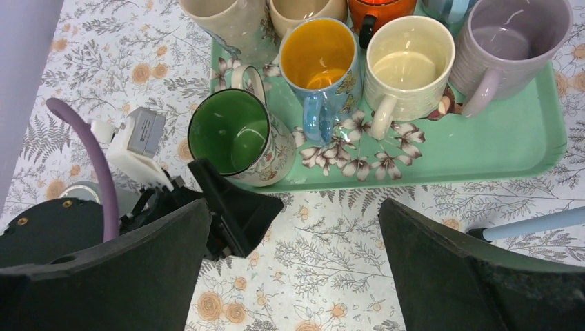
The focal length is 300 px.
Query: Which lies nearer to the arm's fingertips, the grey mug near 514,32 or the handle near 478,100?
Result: The handle
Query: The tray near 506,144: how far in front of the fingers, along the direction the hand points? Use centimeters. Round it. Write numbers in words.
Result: Seventeen centimetres
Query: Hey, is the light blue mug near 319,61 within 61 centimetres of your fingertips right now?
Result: Yes
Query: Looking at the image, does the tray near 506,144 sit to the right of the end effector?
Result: Yes
